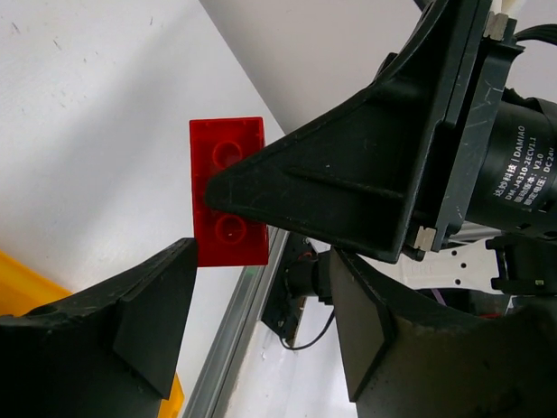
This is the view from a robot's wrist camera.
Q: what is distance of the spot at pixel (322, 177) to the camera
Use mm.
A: 137 millimeters.
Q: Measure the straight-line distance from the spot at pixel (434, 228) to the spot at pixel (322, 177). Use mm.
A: 47 millimeters.
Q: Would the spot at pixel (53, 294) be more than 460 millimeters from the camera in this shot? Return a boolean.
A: False
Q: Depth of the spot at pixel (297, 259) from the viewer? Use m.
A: 0.653 meters.
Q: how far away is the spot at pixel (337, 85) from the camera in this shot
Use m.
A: 0.652 meters.
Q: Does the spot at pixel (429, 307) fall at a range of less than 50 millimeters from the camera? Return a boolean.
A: False
